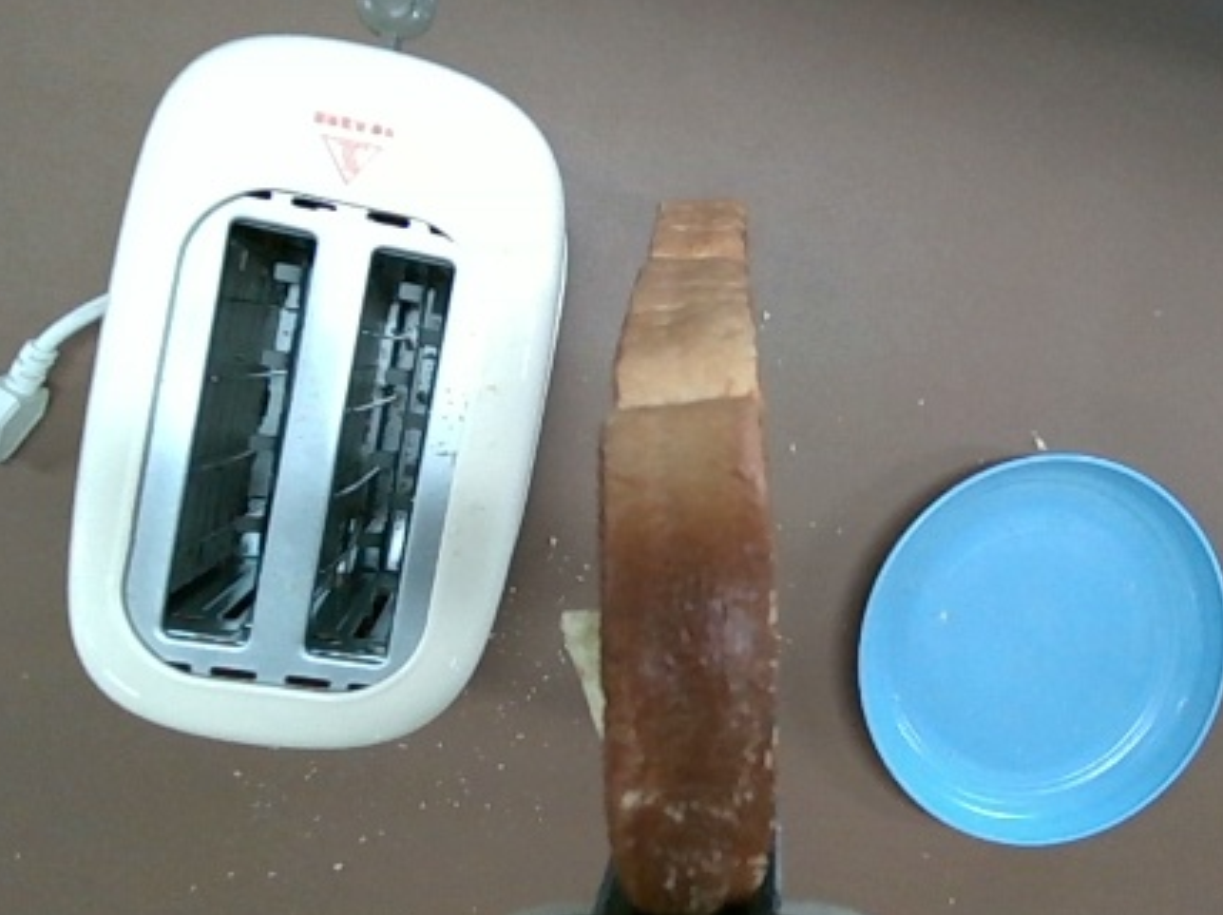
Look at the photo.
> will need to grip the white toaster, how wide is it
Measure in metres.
0.129 m
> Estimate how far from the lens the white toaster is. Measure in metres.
0.338 m
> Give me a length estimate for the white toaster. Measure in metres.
0.215 m
